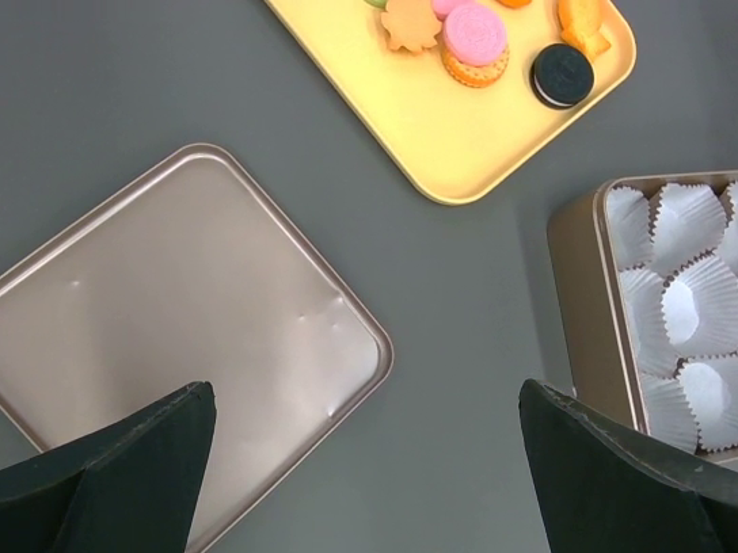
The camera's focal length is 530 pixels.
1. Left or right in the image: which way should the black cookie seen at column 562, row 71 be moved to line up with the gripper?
left
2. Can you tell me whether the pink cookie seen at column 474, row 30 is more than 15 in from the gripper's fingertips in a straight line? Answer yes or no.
no
